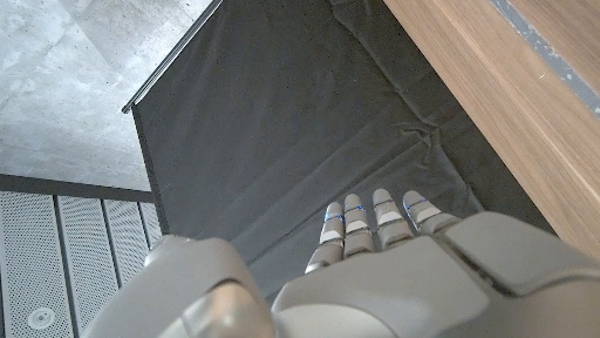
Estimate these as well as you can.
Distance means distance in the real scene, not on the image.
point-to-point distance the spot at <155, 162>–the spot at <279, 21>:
594 millimetres.
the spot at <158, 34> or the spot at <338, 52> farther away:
The spot at <158, 34>.
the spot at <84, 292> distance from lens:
1184 millimetres.
